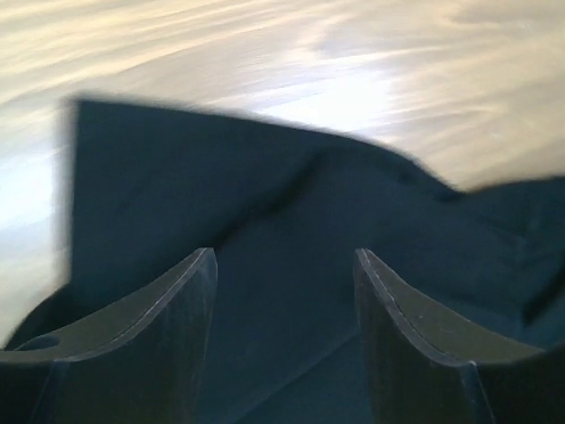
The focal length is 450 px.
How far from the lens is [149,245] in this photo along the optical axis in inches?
10.81

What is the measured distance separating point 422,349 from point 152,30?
0.838 feet

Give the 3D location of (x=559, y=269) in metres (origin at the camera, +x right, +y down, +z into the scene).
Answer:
(0.213, 0.044, 0.332)

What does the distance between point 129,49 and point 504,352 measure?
0.859ft

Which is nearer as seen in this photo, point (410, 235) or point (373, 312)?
point (373, 312)

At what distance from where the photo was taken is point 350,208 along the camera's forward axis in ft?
0.95

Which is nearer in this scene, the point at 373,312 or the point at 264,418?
the point at 373,312

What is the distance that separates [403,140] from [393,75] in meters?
0.05

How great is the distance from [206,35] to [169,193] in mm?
100

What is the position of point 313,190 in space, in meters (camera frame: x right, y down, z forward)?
(0.020, -0.014, 0.285)

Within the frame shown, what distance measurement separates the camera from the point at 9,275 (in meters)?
0.26

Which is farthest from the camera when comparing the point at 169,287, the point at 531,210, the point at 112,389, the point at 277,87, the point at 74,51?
the point at 531,210

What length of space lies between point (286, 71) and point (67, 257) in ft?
0.58

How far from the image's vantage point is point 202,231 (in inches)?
11.09

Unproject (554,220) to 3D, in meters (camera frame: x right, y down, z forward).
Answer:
(0.212, 0.007, 0.337)

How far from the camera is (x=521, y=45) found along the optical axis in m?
0.34

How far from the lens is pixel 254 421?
0.29m

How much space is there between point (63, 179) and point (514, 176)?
321 mm

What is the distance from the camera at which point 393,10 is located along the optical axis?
0.30 m

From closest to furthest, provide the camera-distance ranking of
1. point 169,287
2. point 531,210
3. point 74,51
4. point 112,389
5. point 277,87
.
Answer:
point 112,389
point 169,287
point 74,51
point 277,87
point 531,210

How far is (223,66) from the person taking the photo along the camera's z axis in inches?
10.97

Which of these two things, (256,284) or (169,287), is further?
(256,284)

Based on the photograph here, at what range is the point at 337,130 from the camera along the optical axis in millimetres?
302
